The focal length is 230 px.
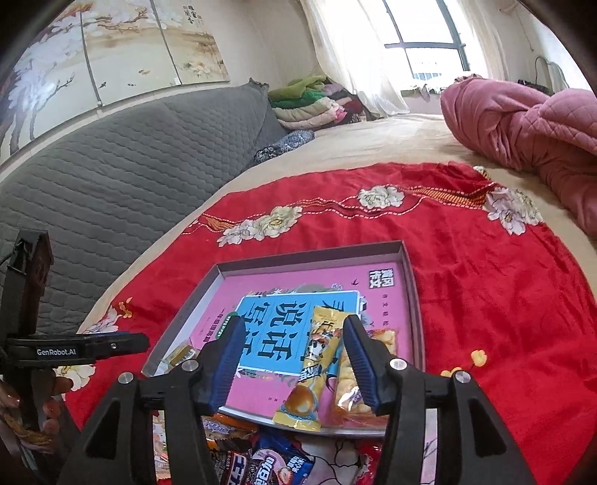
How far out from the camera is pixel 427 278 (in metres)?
0.235

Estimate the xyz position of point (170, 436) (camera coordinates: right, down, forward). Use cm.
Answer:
(-3.5, 4.9, 4.2)

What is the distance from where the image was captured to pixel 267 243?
1.387ft

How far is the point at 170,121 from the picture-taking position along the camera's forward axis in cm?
78.7

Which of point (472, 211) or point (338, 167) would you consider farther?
point (338, 167)

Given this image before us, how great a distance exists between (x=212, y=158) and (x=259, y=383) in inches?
42.19

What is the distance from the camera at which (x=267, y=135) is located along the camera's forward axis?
1.409 metres

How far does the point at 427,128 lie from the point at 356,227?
90.8 centimetres

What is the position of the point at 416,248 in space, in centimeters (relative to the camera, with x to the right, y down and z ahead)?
(16.5, -1.8, 28.1)

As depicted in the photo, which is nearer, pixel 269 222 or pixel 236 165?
pixel 269 222

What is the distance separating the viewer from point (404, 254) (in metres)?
0.252

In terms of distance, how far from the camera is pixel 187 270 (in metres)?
0.442

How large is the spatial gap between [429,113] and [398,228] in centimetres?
261.0

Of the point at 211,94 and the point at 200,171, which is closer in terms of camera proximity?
the point at 200,171

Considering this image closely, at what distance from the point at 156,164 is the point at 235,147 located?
0.527 metres

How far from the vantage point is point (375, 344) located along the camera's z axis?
0.289 ft

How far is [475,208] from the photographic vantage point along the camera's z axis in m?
0.296

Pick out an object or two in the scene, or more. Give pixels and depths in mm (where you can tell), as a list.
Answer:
- long yellow packet (313, 369): 172 mm
- grey padded headboard (130, 168): 633 mm
- orange packet (355, 388)
